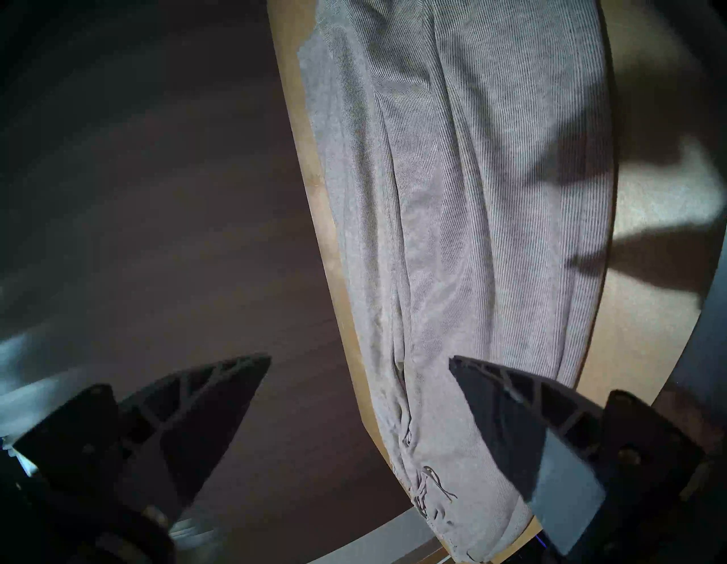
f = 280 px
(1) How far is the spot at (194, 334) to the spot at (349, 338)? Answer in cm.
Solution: 77.2 centimetres
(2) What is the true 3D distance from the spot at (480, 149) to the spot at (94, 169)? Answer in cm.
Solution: 110.9 centimetres
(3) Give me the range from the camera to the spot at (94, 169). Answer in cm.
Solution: 71.4 centimetres
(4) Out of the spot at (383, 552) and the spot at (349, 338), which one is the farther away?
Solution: the spot at (383, 552)
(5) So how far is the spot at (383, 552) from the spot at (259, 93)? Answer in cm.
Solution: 215.3 centimetres
